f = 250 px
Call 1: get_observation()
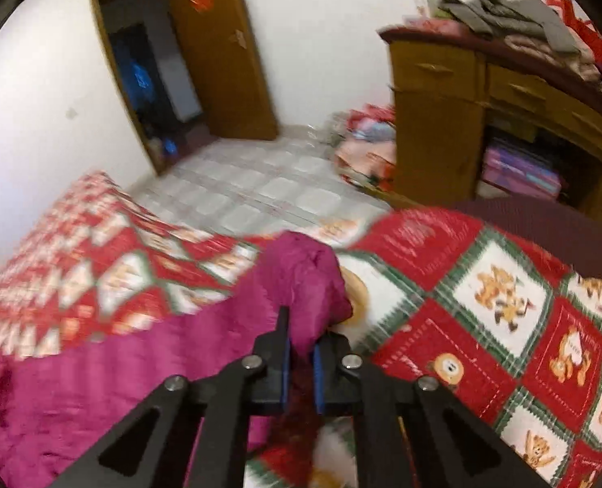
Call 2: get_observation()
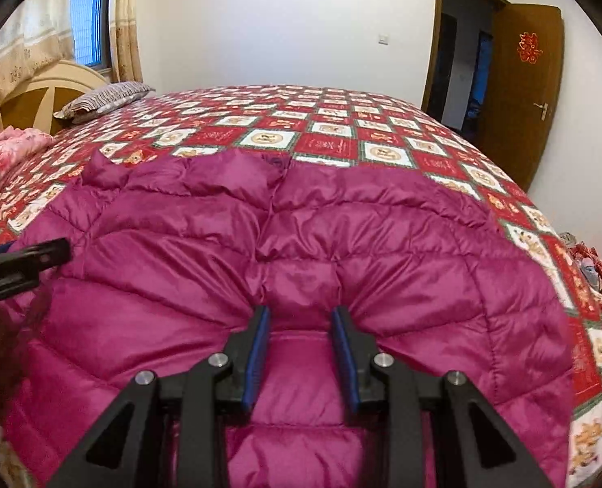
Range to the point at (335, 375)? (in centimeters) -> 9.2 cm.
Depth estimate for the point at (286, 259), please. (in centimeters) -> 13.8 cm.
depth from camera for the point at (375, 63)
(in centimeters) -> 162.5 cm.
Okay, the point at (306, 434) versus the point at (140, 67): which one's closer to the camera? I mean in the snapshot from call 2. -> The point at (306, 434).
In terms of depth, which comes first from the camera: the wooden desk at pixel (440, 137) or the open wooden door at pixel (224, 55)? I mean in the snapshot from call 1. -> The wooden desk.
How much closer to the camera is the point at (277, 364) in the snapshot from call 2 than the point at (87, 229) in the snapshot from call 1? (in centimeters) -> 31.5 cm.
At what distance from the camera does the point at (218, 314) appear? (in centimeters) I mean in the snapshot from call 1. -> 19.3 cm.
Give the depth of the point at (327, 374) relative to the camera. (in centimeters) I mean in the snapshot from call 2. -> 9.4 cm.
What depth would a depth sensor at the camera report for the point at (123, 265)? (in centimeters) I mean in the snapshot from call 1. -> 30.0 cm.
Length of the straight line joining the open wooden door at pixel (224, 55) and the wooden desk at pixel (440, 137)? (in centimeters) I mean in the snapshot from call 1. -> 176.4 cm.
